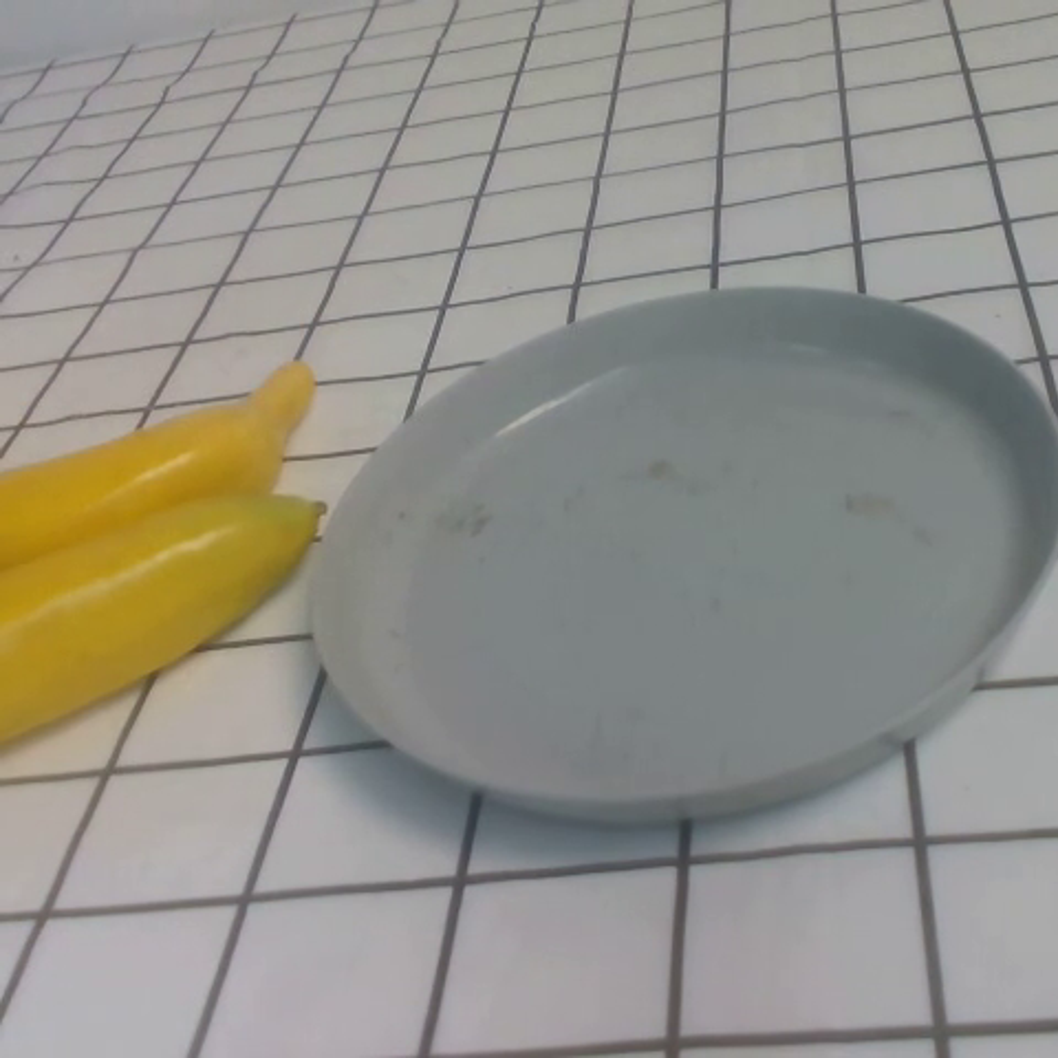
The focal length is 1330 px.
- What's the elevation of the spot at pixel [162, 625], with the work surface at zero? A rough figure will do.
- 0.02 meters.
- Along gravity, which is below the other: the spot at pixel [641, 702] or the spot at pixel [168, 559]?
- The spot at pixel [641, 702].
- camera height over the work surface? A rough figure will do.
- 0.24 meters.
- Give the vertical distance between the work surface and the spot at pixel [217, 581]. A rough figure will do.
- 0.02 meters.
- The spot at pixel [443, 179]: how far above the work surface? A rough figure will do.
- 0.00 meters.
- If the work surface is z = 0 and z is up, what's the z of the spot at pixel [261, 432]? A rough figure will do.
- 0.02 meters.
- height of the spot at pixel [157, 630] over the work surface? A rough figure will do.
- 0.02 meters.
